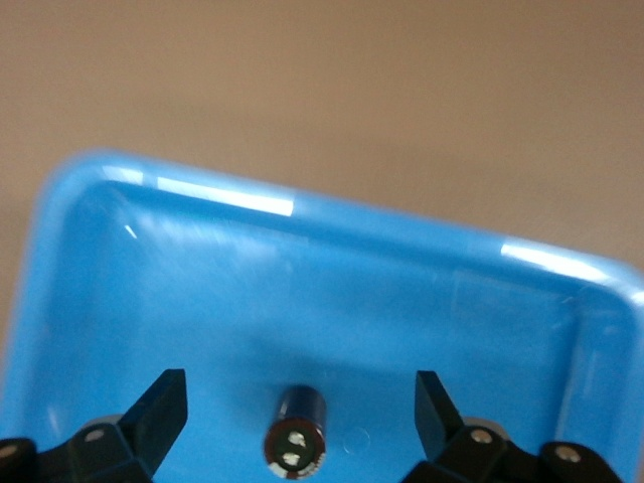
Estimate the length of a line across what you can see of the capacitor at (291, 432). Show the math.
Physical span ≈ 2.4 cm
Endpoints: (267, 432), (324, 432)
Span in the image = 324 − 267 = 57 px
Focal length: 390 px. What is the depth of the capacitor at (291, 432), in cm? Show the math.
Distance = focal length × physical span ÷ span in the image = 390 × 2.4 ÷ 57 = 16.4 cm
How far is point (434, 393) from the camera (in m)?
0.130
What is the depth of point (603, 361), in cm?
20.7
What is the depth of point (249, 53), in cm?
21.8
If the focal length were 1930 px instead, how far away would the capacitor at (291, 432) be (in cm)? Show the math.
Distance = focal length × physical span ÷ span in the image = 1930 × 2.4 ÷ 57 = 81.3 cm
